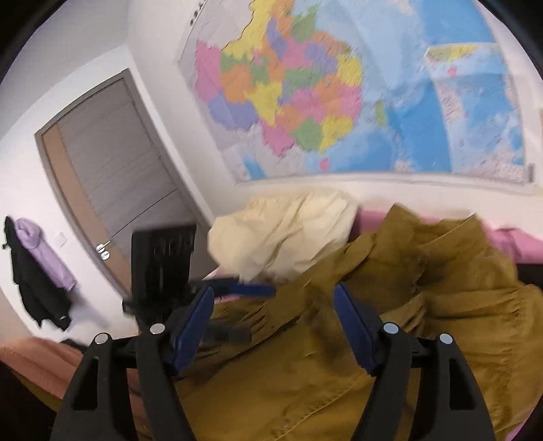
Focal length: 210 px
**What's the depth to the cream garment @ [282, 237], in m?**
0.399 metres

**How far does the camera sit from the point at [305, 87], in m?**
0.329 metres

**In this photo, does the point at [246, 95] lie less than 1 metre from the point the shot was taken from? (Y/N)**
Y

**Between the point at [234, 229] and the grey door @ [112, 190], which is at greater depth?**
the grey door @ [112, 190]

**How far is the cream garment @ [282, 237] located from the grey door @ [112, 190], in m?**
1.322 metres

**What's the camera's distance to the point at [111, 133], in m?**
0.995 metres

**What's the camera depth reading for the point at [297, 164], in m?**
0.497 metres

